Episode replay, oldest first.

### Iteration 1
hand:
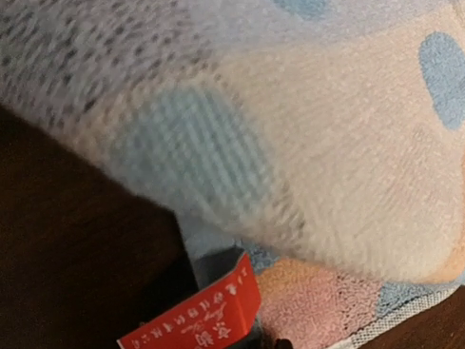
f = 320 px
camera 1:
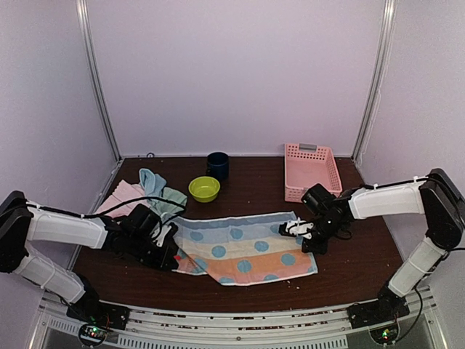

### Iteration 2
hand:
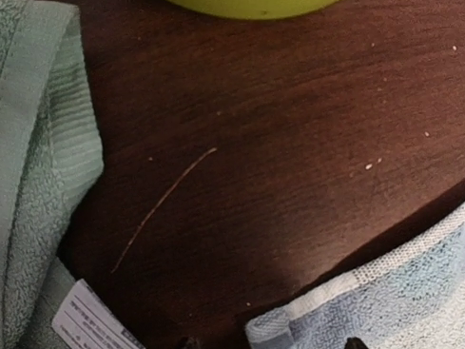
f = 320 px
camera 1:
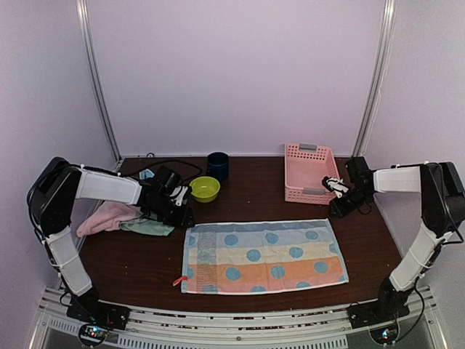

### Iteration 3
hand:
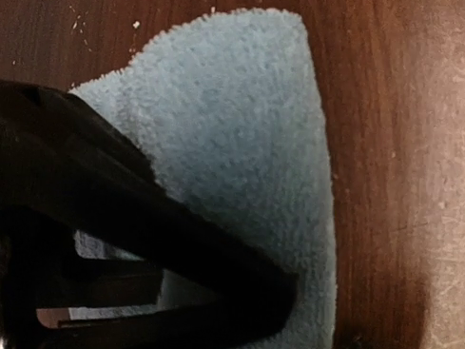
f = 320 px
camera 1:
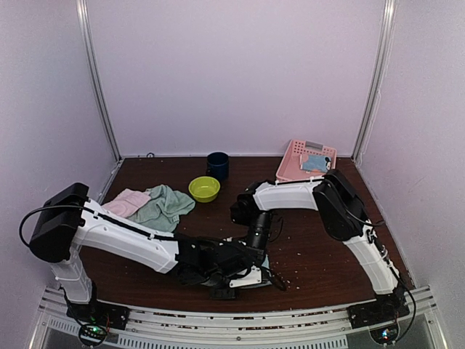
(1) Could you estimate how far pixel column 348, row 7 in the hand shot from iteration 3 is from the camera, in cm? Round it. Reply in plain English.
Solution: 9 centimetres, roughly.
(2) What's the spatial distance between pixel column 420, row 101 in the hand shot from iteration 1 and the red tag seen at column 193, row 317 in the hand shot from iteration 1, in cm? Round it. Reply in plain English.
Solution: Best guess: 11 centimetres.
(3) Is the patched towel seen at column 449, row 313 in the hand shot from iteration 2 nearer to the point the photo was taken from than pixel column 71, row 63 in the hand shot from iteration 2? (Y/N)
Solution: N.
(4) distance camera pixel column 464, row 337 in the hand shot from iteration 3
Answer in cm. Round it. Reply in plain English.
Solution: The depth is 8 centimetres.
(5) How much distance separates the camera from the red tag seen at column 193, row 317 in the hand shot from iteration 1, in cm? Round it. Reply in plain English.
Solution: 7 centimetres, roughly.
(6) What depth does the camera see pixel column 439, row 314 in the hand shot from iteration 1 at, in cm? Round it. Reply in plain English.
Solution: I'd estimate 13 centimetres.
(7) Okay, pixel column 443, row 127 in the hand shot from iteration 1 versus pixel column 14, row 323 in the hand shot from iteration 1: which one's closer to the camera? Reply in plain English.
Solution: Pixel column 14, row 323 in the hand shot from iteration 1 is closest.
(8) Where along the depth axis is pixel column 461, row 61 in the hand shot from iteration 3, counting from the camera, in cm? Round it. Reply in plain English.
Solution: It's about 8 centimetres away.
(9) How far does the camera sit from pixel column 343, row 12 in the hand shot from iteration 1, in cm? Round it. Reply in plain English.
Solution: Roughly 9 centimetres.
